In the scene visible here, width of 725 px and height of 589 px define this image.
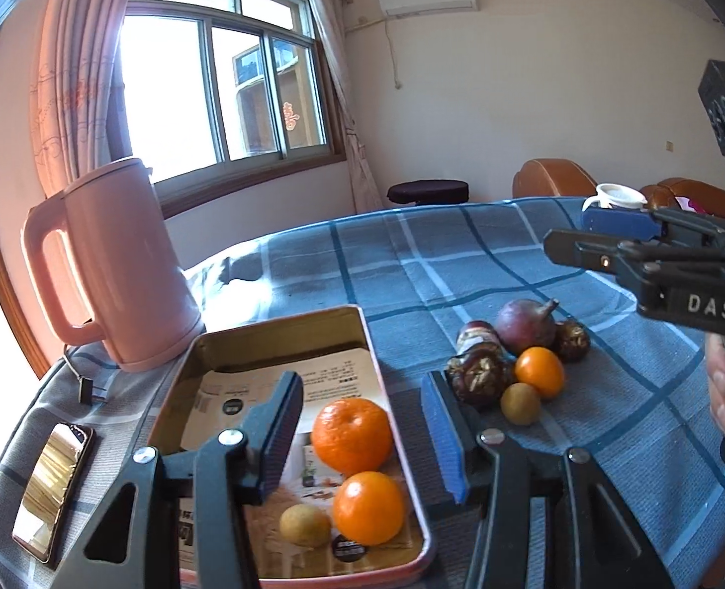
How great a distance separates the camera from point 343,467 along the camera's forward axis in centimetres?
14.1

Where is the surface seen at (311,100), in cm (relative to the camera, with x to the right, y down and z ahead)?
(-38.7, -147.3, 194.7)

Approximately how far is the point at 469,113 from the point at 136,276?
2515mm

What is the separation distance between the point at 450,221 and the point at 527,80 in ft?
7.599

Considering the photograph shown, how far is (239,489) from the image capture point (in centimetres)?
6.1

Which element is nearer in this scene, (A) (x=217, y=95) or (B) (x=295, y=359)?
(B) (x=295, y=359)

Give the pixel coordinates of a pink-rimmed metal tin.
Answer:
(364, 340)

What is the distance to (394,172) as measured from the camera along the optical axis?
96.94 inches

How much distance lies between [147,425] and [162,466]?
183mm

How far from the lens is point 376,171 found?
8.200 feet

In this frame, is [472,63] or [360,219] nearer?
[360,219]

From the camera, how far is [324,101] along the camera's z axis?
1.975 m

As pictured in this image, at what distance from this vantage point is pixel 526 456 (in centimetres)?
6.1

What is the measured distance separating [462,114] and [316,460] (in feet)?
8.419

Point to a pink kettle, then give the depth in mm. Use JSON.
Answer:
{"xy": [116, 270], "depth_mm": 240}

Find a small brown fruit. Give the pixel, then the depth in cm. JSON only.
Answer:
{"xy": [305, 525], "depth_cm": 11.1}

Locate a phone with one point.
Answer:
(51, 488)

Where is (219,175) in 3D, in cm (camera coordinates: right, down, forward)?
(-66.7, -56.3, 123.6)

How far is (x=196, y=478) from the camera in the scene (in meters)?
0.058

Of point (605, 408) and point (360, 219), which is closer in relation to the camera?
point (605, 408)

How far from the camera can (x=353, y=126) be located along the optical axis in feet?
7.133
